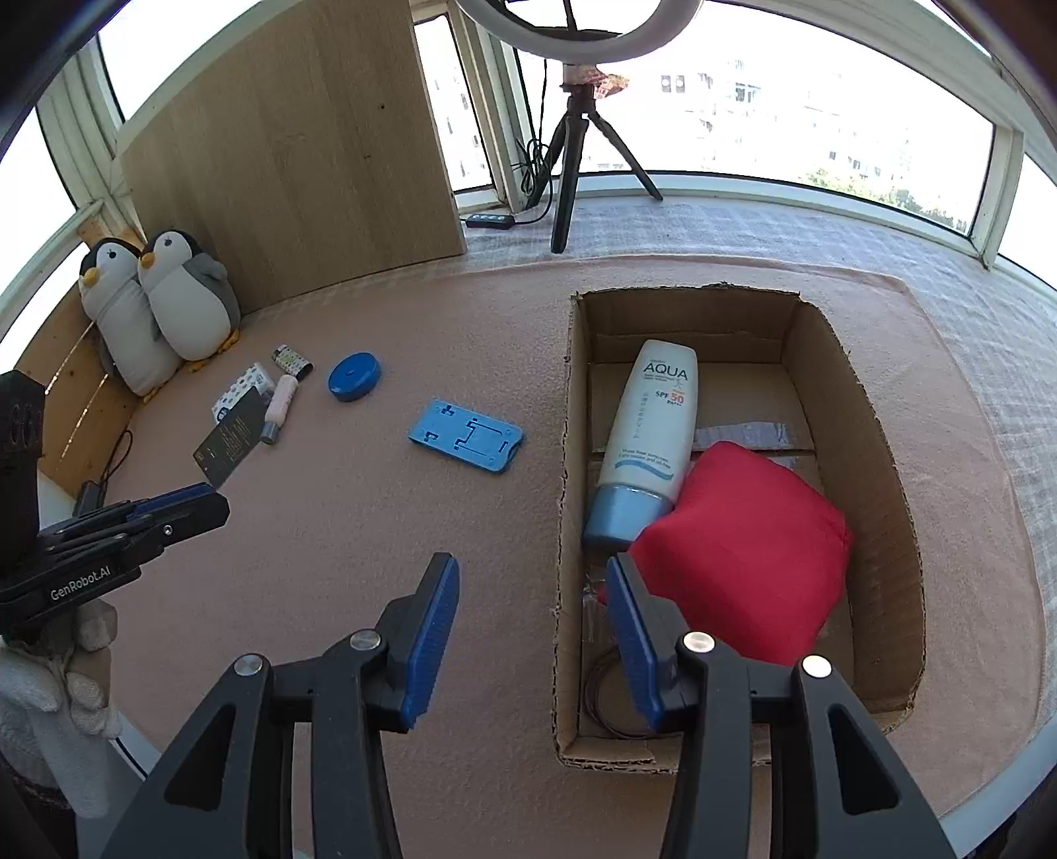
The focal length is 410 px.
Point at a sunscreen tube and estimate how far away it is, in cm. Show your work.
Location: (651, 437)
Edge pixels: (608, 438), (689, 459)
Span in pixels = √((689 - 608)² + (459 - 438)²) = 84 px
Physical span ≈ 4.6 cm
Depth = focal length × physical span / span in pixels = 410 × 4.6 / 84 = 22.5 cm
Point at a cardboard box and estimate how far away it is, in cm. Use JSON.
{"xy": [779, 389], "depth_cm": 24.6}
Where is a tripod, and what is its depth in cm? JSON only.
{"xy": [581, 112], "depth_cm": 30.9}
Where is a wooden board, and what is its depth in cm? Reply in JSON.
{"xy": [295, 156], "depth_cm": 32.3}
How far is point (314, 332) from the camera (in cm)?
40.5
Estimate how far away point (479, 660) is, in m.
0.20
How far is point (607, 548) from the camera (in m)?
0.20
